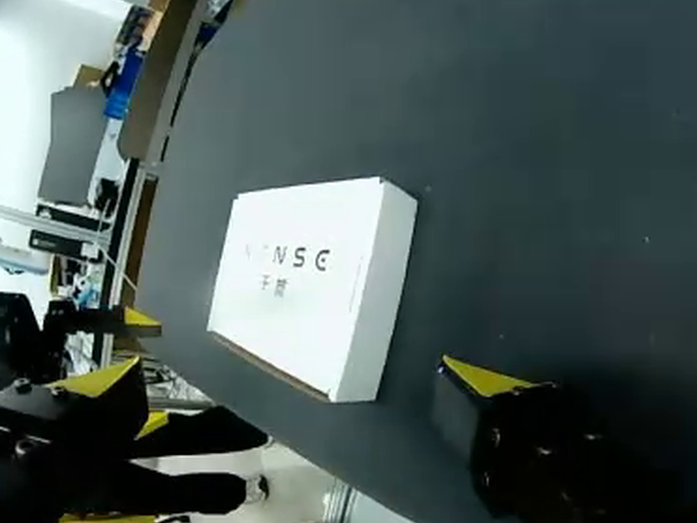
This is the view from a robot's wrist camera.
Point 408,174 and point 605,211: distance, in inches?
Around 5.7 in.
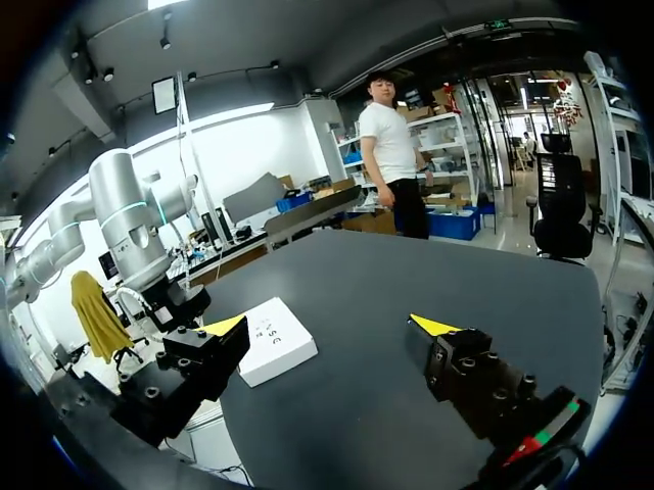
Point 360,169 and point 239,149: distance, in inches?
Around 88.1 in.
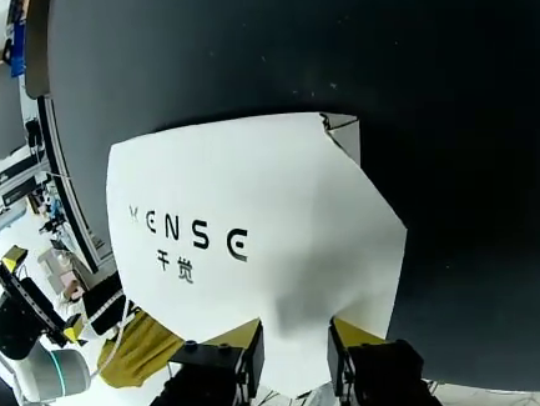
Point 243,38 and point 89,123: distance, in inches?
Around 13.4 in.
